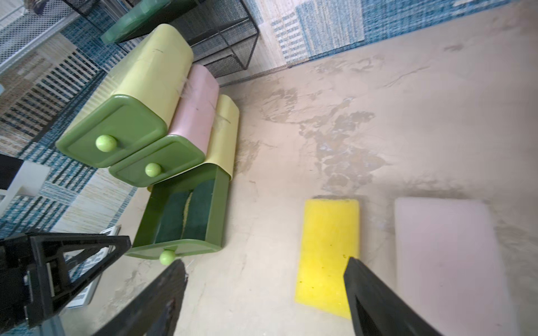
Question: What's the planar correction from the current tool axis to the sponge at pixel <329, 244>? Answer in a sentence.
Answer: Aligning the claw with the sponge at pixel <329, 244> in the gripper's own frame takes 7.5 centimetres right and 8.9 centimetres down.

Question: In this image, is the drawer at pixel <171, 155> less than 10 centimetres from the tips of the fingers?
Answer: no

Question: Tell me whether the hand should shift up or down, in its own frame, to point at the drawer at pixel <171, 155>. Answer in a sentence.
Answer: In the end effector's frame, pointing straight at the drawer at pixel <171, 155> requires the gripper to move down.

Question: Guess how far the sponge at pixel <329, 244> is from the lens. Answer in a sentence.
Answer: The camera is 22.4 centimetres from the sponge at pixel <329, 244>.

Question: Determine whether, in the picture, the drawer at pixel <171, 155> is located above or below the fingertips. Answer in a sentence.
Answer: In the picture, the drawer at pixel <171, 155> is above the fingertips.

